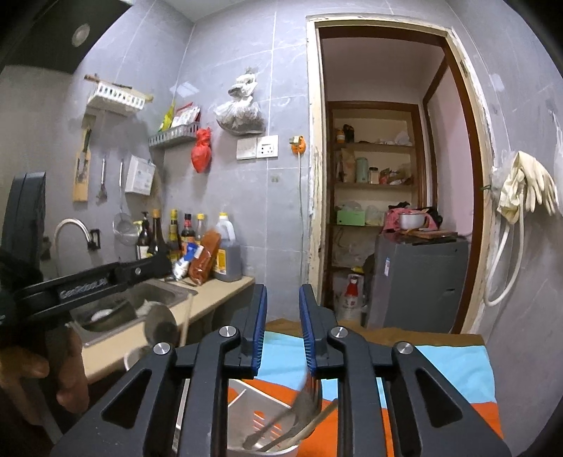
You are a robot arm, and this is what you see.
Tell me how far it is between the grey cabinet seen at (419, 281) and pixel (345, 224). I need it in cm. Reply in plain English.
Between the grey cabinet seen at (419, 281) and pixel (345, 224), the distance is 94.5 cm.
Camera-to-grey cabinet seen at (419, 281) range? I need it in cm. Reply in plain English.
The depth at the grey cabinet seen at (419, 281) is 95.2 cm.
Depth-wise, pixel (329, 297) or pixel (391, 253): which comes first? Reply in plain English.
From the camera's viewpoint, the closer of pixel (329, 297) and pixel (391, 253) is pixel (391, 253).
